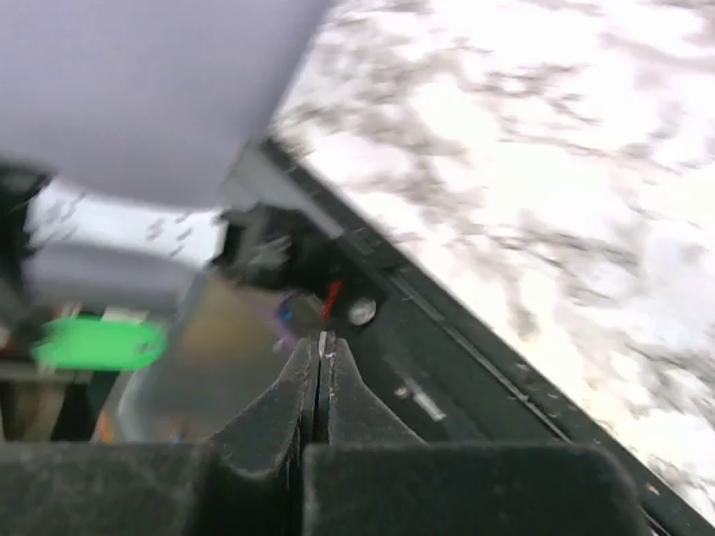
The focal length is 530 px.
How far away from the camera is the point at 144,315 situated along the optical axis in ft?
2.763

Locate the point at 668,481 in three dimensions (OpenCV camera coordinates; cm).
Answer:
(21.4, 14.6, 36.3)

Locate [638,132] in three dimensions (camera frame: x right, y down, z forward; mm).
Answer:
(221, -106, 422)

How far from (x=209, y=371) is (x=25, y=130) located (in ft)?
1.287

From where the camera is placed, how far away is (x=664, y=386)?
37.6cm

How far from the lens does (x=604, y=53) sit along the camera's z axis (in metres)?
0.453

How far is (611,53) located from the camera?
0.449 metres

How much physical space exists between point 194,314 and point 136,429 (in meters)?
0.242

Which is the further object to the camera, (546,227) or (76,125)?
(76,125)

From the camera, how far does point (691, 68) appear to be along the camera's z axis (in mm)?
404

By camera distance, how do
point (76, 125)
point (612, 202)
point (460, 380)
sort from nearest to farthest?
point (612, 202) < point (460, 380) < point (76, 125)

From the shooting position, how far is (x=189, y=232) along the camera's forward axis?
523 mm

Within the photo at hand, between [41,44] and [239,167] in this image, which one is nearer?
[41,44]

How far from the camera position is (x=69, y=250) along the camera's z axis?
75.6cm

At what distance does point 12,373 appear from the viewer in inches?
93.23

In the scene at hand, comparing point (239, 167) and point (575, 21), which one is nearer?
point (575, 21)

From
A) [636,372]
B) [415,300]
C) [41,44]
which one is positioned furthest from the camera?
[41,44]

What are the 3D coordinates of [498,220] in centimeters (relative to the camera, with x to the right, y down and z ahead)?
(12.9, -4.3, 49.3)

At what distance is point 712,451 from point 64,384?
2734mm

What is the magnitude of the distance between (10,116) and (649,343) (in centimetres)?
71.2

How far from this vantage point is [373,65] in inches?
25.60

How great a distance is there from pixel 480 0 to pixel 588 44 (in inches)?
5.55

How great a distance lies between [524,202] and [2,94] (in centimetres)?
59.5
